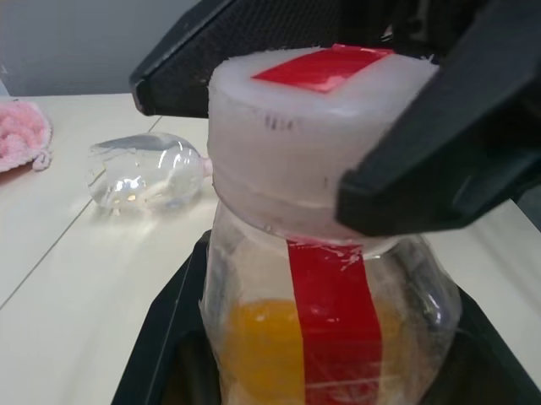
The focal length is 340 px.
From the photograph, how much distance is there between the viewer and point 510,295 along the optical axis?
0.736ft

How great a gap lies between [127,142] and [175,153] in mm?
47

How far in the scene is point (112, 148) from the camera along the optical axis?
30.1cm

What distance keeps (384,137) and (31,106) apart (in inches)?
23.88

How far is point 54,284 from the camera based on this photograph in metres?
0.25

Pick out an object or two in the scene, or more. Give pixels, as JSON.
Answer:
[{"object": "bottle", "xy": [330, 278]}]

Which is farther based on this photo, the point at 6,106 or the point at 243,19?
the point at 6,106

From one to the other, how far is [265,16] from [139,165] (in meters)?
0.26

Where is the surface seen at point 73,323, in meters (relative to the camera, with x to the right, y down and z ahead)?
(-0.133, 0.082, 0.221)

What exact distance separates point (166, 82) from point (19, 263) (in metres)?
0.29

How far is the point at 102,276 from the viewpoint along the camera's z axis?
254 millimetres

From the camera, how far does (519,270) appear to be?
0.792ft

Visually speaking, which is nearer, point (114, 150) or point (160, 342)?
point (160, 342)

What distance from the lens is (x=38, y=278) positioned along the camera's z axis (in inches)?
10.08

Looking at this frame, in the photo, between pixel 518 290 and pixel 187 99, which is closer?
pixel 187 99

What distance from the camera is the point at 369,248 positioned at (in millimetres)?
62

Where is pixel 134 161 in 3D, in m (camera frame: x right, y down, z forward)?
(-0.122, -0.036, 0.295)

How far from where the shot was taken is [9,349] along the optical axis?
208 mm
